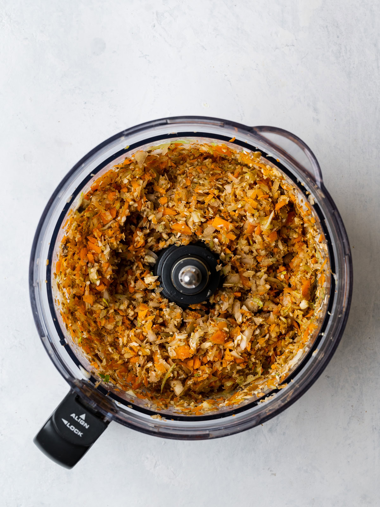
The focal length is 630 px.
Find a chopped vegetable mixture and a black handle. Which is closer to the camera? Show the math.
Chopped vegetable mixture: at (211, 328), depth ≈ 38.9 cm
Black handle: at (69, 431), depth ≈ 34.5 cm
Depths: 34.5 < 38.9
Answer: black handle
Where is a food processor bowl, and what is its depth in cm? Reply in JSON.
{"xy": [128, 407], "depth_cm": 37.2}
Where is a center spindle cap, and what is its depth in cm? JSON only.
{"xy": [187, 273], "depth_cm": 37.8}
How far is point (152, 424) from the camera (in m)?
0.369
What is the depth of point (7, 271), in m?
0.427
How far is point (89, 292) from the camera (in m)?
0.386
